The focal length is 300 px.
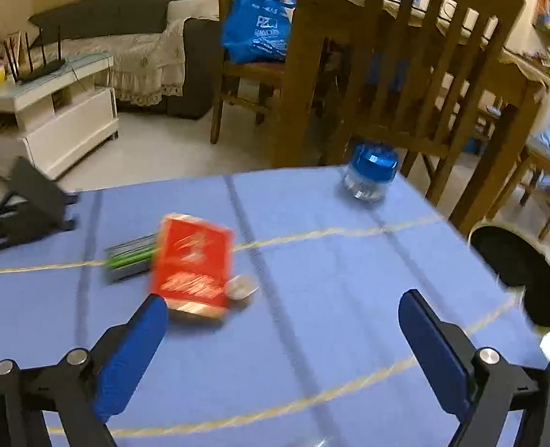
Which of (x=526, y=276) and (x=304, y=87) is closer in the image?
(x=526, y=276)

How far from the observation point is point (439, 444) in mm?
146

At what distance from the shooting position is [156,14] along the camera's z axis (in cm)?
162.6

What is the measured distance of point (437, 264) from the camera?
0.297m

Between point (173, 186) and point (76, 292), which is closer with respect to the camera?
point (76, 292)

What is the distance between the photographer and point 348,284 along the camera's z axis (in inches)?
10.31

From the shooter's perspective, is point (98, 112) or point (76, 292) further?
point (98, 112)

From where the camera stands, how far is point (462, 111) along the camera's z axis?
2.160ft

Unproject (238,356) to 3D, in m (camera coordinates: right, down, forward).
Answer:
(-0.027, 0.098, 0.200)

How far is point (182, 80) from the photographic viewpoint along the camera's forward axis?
1374 millimetres

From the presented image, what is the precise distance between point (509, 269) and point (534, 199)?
1.774m

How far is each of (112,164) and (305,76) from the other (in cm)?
92.1

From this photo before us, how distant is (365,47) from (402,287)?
622 mm

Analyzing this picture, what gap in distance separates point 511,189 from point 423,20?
39.01 inches

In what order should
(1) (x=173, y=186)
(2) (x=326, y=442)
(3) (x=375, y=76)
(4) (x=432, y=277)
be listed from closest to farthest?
(2) (x=326, y=442) < (4) (x=432, y=277) < (1) (x=173, y=186) < (3) (x=375, y=76)

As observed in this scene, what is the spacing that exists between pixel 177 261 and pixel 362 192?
24.3 centimetres

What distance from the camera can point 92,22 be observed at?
5.526 feet

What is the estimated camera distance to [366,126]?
747 millimetres

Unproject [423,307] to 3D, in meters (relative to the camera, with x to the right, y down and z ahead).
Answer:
(0.051, 0.029, 0.090)

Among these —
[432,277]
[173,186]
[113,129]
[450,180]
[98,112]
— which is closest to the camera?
[432,277]

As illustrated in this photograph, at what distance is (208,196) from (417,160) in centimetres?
154.9

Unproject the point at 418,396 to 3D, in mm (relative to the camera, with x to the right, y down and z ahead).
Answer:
(110, 136, 180)

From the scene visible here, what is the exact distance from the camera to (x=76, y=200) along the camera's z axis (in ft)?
0.981
